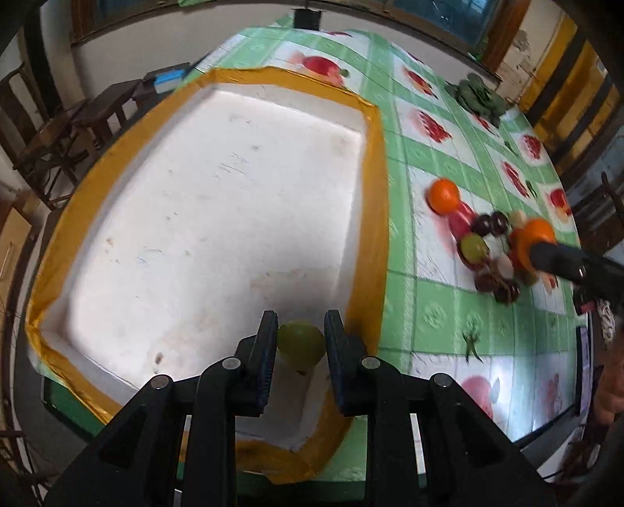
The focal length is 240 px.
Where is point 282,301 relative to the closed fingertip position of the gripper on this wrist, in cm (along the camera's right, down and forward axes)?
(-1.0, -0.7, 1.6)

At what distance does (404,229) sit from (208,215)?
15.8 cm

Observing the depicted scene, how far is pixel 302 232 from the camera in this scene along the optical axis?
0.558 feet

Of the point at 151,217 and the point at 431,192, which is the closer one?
the point at 151,217

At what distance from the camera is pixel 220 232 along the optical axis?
0.522 ft

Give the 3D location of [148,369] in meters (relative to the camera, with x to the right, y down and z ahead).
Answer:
(-0.092, 0.069, 0.113)

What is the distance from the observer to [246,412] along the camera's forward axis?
0.213 ft

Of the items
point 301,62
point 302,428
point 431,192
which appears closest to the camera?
point 302,428

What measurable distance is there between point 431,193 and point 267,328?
19.1 centimetres

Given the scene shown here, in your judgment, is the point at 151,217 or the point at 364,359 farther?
the point at 151,217

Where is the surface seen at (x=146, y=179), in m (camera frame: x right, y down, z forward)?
(-0.128, -0.063, 0.163)

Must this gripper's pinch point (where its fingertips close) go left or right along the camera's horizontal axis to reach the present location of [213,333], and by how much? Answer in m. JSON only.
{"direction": "left", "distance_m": 0.051}

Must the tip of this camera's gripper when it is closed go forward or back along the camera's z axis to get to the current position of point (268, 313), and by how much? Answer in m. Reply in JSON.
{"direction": "back", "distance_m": 0.018}

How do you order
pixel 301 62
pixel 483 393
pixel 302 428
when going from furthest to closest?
pixel 301 62 → pixel 483 393 → pixel 302 428

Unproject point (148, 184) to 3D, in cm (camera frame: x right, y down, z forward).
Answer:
(-12.4, -5.8, 16.2)

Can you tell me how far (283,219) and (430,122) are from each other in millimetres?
316

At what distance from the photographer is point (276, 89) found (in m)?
0.21

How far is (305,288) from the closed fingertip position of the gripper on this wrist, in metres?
0.03

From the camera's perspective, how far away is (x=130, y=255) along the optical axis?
13.8cm

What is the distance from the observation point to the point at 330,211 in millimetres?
183

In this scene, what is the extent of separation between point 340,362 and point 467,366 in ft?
0.48

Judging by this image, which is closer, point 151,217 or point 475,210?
point 151,217

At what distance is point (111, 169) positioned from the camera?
0.450ft

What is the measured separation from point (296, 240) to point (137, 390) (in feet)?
0.49

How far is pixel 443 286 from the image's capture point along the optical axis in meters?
0.17

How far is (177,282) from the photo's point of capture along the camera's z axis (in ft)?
0.46

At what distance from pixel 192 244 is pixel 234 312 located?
55 millimetres
